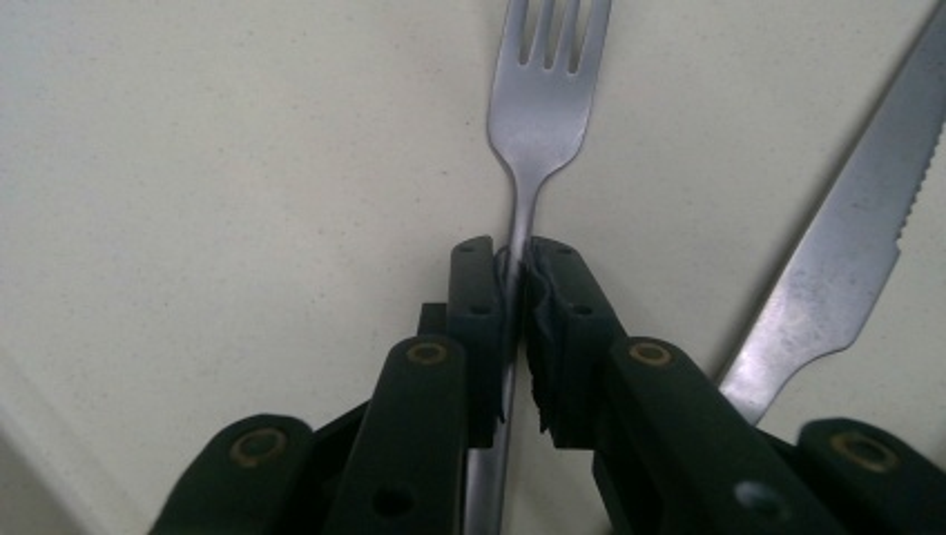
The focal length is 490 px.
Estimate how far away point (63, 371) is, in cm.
11.3
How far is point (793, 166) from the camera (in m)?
0.11
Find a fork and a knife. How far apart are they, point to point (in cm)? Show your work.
Fork: pixel (536, 101), depth ≈ 11.4 cm
Knife: pixel (833, 286), depth ≈ 10.8 cm
Offset across the image ≈ 7.9 cm
Depth offset = 11.4 − 10.8 = 0.6 cm
Straight-line distance = √(offset across the image² + depth offset²) = √(7.9² + 0.6²) = 7.9 cm
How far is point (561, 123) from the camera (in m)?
0.11
